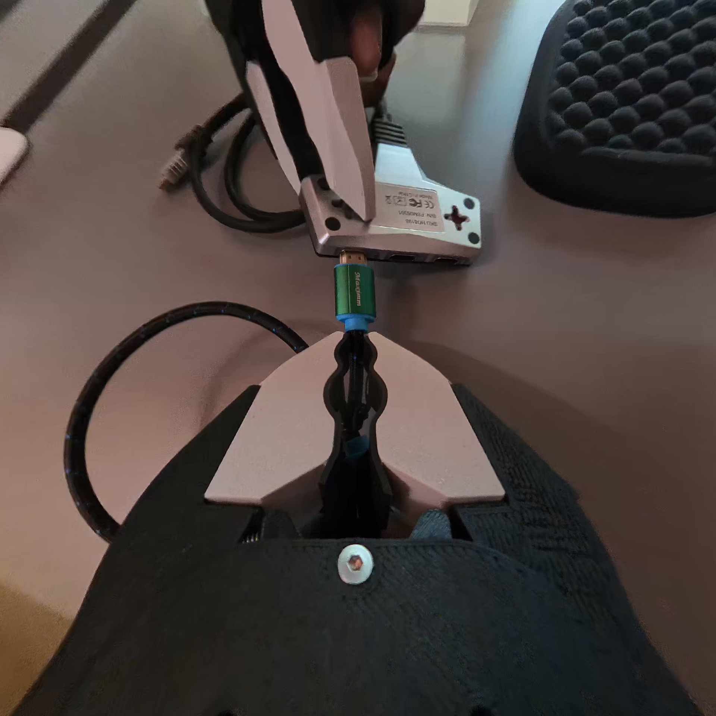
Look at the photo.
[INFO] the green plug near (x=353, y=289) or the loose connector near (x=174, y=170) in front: The green plug.
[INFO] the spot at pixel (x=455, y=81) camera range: 8.8 inches.
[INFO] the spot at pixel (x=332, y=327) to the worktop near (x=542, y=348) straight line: 4.5 inches.
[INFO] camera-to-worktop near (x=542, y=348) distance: 6.1 inches.
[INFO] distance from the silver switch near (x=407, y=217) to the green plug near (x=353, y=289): 1.9 inches.
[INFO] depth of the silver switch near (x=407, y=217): 6.0 inches.
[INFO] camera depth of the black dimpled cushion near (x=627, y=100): 6.7 inches.
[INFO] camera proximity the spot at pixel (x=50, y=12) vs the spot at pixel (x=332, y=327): The spot at pixel (x=332, y=327).
